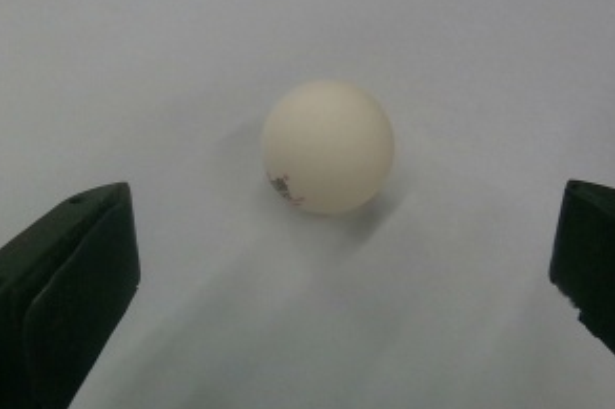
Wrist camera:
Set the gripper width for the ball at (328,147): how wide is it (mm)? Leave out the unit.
37

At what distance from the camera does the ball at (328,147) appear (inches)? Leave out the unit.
4.8

